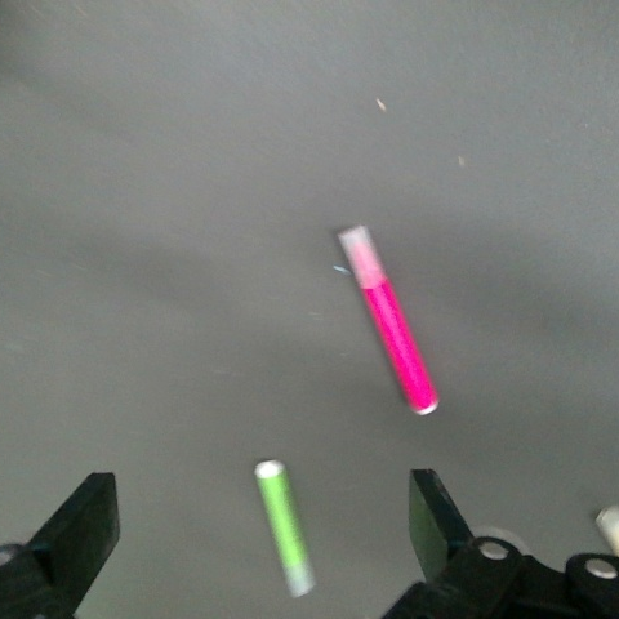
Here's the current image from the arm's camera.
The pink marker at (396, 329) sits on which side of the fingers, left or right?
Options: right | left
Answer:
right
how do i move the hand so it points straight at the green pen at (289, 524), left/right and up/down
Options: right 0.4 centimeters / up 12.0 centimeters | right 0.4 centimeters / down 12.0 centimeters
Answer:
right 0.4 centimeters / down 12.0 centimeters
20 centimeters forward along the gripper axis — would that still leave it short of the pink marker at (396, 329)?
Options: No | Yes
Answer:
No
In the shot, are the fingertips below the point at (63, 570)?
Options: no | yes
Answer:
no
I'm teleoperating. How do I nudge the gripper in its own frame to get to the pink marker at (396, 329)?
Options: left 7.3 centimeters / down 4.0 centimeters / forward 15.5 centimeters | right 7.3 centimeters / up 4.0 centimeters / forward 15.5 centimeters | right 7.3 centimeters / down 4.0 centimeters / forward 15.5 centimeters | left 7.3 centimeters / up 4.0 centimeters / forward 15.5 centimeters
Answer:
right 7.3 centimeters / up 4.0 centimeters / forward 15.5 centimeters
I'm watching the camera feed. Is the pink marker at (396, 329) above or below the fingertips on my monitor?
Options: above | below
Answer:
above
